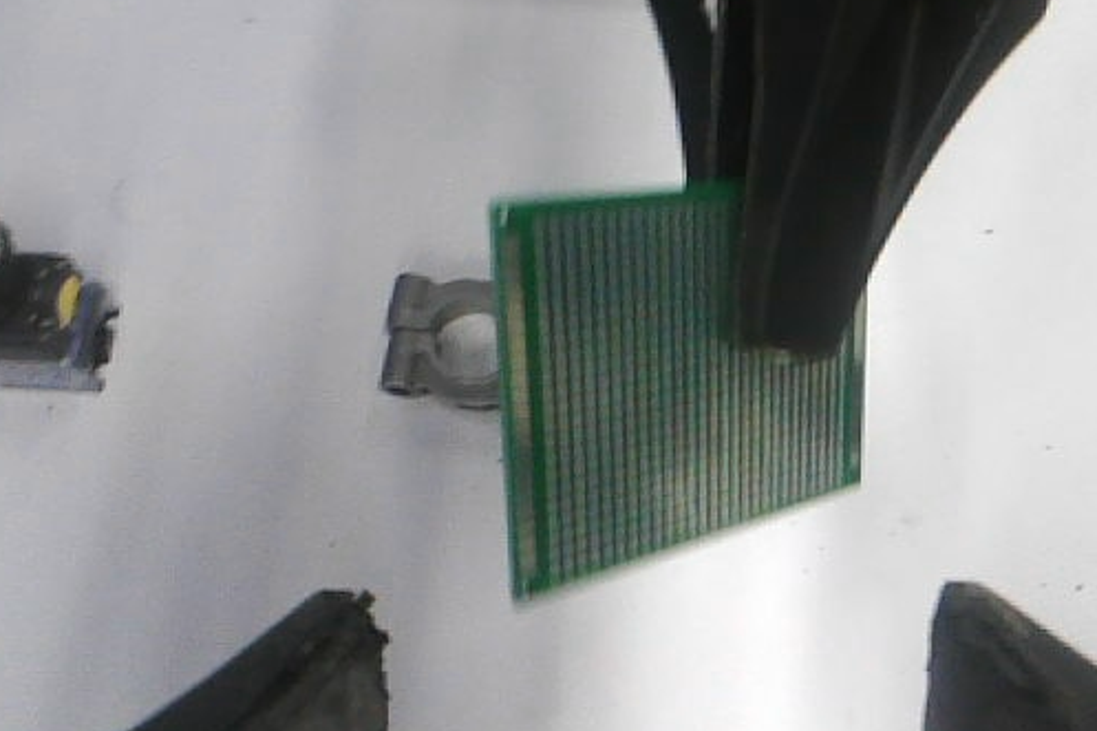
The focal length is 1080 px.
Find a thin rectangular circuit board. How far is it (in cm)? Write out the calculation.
Pixel: (652, 431)
Opposite edges: (671, 193), (692, 537)
Size in pixels = √((692 − 671)² + (537 − 193)²) = 345 px
True size ≈ 5.6 cm
Distance from the camera = focal length × true size ÷ size in pixels = 1080 × 5.6 ÷ 345 = 17.5 cm
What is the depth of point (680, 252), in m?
0.164
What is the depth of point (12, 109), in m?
0.366
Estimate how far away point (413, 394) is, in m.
0.324
